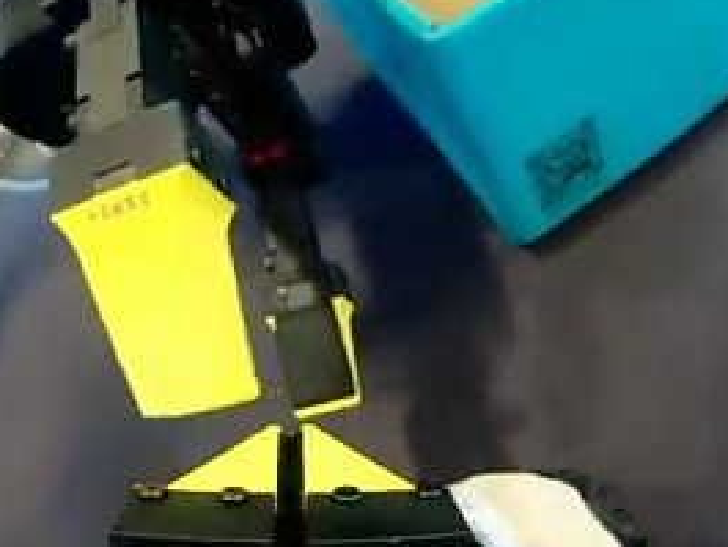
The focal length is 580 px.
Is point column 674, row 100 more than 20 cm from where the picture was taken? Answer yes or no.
Yes
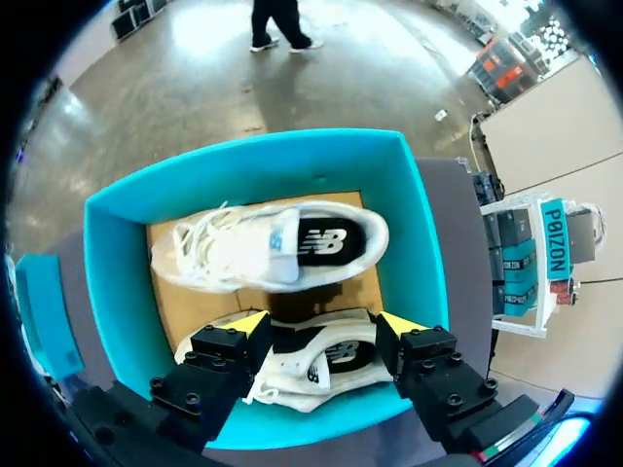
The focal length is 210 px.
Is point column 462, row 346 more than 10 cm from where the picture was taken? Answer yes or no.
Yes
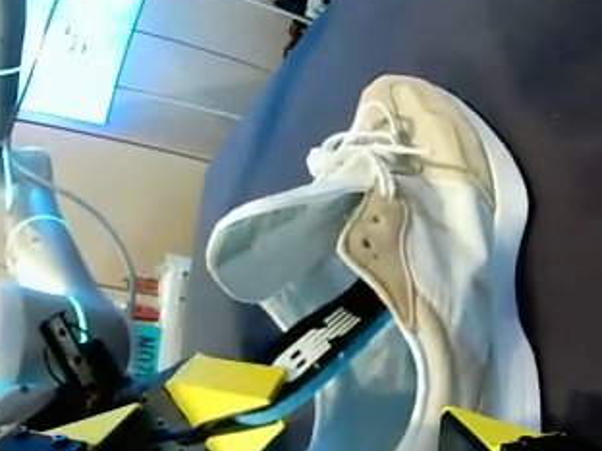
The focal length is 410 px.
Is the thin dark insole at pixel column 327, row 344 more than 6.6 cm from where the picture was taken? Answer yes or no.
Yes
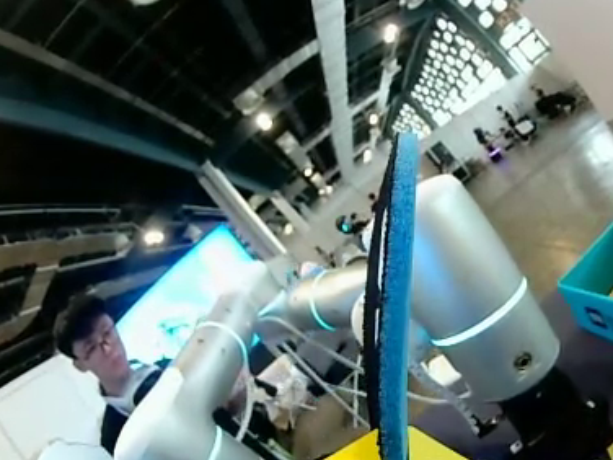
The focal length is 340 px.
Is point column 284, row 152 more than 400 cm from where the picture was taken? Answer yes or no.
Yes
